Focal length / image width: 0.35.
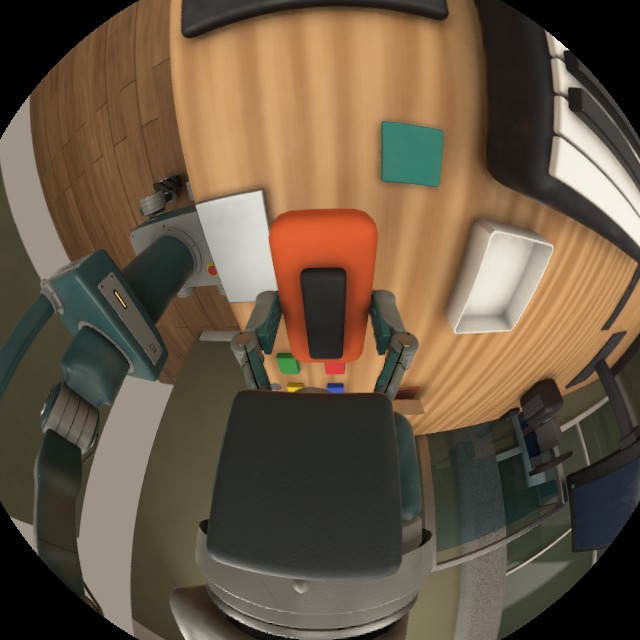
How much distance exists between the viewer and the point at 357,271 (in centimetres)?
9.6

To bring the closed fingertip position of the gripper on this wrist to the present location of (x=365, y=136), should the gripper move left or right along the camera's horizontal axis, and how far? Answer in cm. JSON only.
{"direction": "right", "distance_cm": 3.7}

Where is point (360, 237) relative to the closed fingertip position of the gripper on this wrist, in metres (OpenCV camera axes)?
(0.014, -0.027, -0.035)

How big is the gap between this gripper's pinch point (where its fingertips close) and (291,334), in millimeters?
26

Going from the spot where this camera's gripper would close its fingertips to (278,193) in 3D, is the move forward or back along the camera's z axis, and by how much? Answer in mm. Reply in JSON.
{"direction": "forward", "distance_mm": 69}

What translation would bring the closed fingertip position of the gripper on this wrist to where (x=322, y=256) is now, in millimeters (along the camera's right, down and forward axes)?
(-2, -20, -29)

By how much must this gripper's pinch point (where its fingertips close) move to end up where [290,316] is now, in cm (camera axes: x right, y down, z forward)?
(-1.9, 0.4, -0.2)

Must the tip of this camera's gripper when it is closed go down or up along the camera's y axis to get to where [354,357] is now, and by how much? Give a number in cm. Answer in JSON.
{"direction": "down", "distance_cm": 3.1}

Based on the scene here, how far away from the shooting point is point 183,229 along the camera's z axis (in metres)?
0.518

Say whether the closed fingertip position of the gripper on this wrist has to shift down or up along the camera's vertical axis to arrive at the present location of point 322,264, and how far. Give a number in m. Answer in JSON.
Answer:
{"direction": "up", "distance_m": 0.018}

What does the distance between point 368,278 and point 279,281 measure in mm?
42

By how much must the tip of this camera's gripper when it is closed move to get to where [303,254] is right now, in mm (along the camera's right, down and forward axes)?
(-10, -21, -29)

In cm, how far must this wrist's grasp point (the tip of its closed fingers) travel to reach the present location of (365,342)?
23.2

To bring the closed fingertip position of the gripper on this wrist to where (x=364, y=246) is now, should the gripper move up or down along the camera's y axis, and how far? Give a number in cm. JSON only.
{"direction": "up", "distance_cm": 2.4}

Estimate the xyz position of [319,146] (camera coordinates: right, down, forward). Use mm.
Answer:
(0, -155, 156)

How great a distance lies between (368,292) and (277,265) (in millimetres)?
46

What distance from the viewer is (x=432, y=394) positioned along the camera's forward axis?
0.468 meters

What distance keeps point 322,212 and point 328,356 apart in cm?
7.8

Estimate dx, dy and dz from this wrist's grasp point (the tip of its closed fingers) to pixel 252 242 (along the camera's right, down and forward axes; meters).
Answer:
(-0.075, -0.076, 0.099)

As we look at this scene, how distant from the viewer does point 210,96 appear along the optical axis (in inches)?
4.36
